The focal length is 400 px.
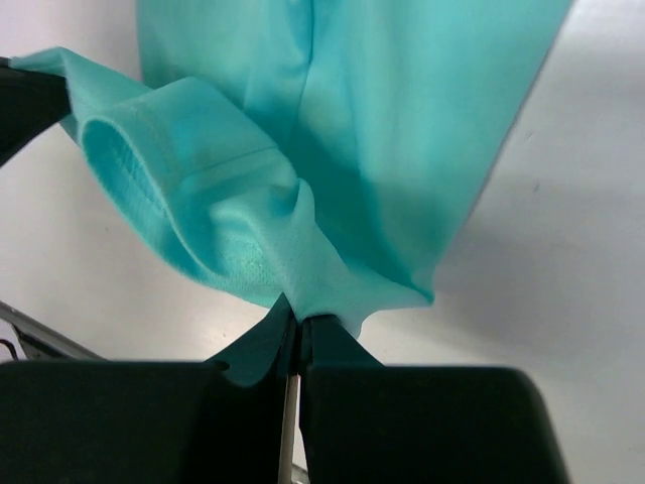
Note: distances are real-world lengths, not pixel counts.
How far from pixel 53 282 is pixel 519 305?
0.498 meters

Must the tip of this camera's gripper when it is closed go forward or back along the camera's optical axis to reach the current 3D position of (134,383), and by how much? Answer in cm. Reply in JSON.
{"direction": "back", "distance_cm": 11.7}

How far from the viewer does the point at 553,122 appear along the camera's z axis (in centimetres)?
16.2

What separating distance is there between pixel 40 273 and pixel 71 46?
30.7 centimetres

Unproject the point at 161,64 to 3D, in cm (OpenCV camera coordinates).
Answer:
(-9.9, -11.3, 24.1)

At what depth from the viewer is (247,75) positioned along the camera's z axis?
21.1 cm

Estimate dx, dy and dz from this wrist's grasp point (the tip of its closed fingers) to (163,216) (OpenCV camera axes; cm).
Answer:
(-5.4, -2.9, -0.1)

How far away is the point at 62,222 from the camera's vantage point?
39.1cm

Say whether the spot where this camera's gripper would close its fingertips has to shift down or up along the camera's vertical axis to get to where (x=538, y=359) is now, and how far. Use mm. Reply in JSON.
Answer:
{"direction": "down", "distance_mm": 44}

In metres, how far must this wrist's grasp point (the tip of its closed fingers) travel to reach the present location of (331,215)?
0.083

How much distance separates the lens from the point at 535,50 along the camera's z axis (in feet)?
0.505

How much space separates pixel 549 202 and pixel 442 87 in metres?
0.070

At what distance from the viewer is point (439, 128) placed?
0.597 ft

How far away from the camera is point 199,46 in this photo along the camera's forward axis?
22.3 cm

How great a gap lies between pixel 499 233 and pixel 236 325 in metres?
0.221

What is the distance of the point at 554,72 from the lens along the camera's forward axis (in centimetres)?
15.4

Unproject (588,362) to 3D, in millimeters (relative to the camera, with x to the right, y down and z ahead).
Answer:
(136, 59, 200)

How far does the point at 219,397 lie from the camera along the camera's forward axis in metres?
0.038

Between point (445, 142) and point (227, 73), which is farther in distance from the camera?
point (227, 73)

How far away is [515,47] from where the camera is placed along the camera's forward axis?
15.6cm

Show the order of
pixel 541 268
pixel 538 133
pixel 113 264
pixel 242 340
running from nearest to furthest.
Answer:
pixel 242 340
pixel 538 133
pixel 541 268
pixel 113 264

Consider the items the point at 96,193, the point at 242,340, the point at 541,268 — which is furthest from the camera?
the point at 96,193

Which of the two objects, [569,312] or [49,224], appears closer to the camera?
[569,312]

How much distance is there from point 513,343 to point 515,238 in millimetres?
63

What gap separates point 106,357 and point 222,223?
445mm

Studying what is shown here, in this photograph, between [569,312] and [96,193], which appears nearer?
[569,312]

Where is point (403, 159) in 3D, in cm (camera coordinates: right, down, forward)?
(4.0, -4.3, 19.4)
